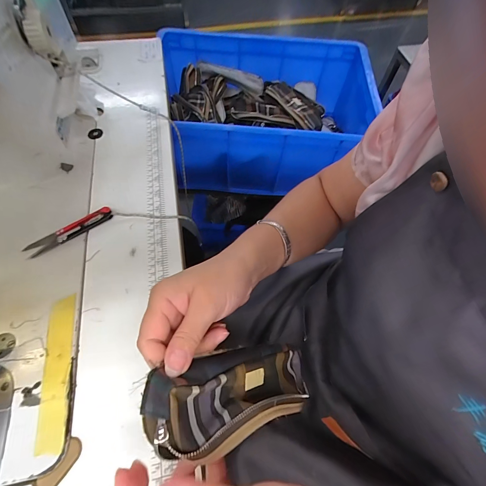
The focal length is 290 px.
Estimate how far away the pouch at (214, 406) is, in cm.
25.2
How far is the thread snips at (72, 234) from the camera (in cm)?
34.9
